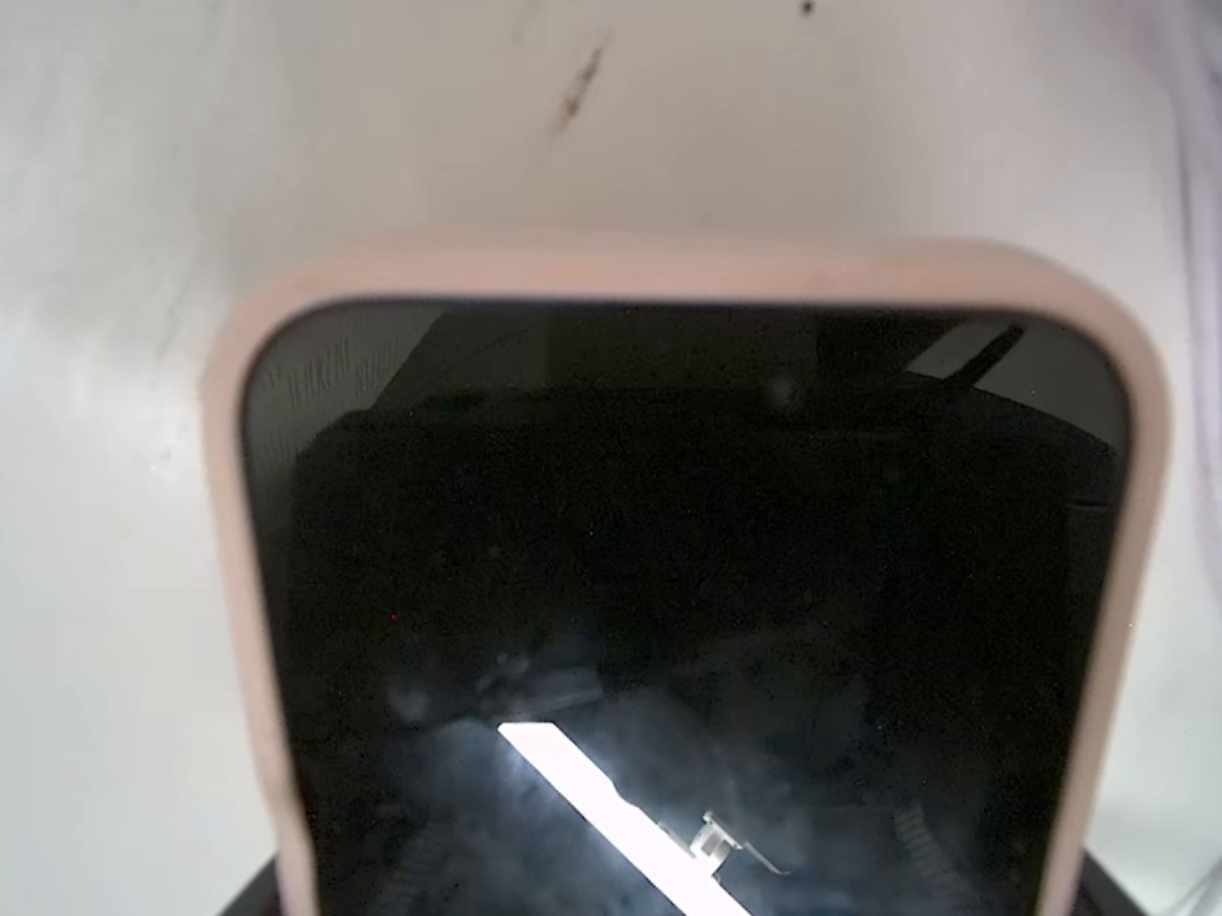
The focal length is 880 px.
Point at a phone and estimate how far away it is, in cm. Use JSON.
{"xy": [686, 532], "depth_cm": 6.9}
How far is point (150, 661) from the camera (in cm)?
12.0
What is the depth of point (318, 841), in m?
0.08
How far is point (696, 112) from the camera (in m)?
0.10
